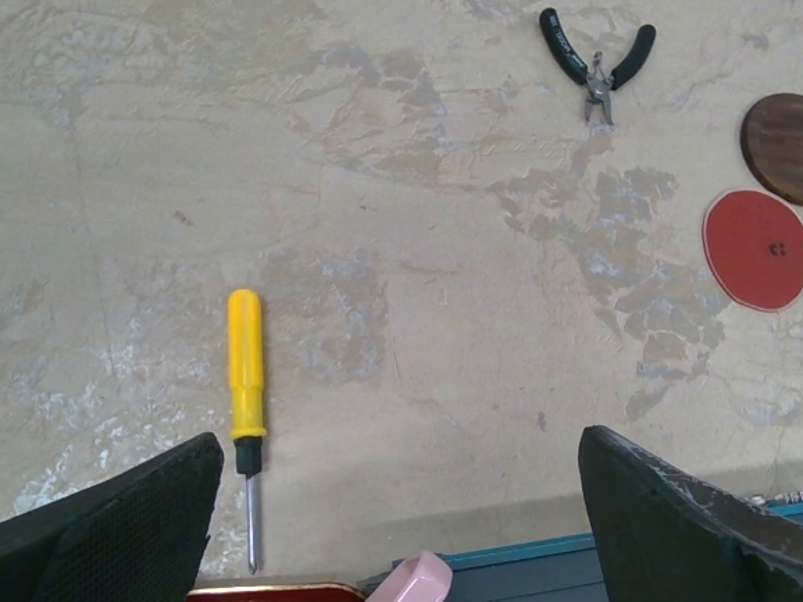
Is the tool tip left of the dark brown coaster near (800, 153)?
(a) No
(b) Yes
(b) Yes
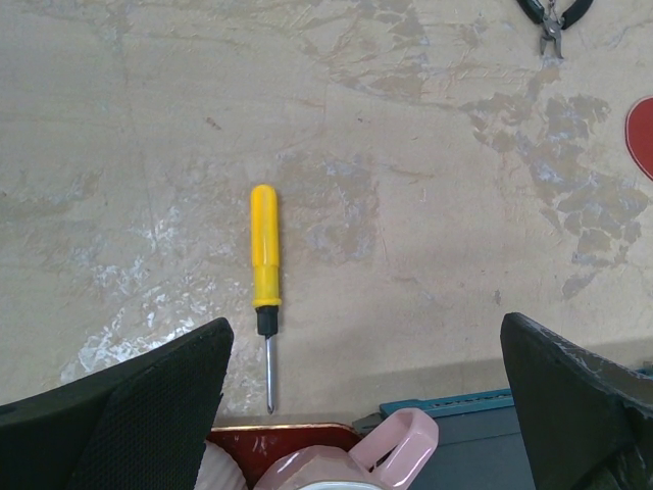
Is the tool tip left of the yellow screwdriver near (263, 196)?
(a) No
(b) Yes
(a) No
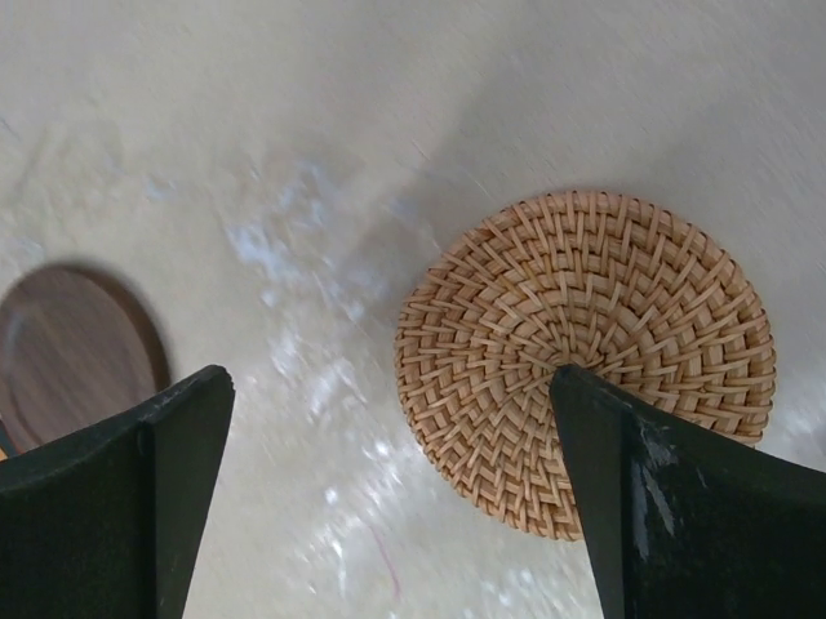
Is the tool tip left of the tan woven coaster near (586, 283)?
(a) No
(b) Yes
(b) Yes
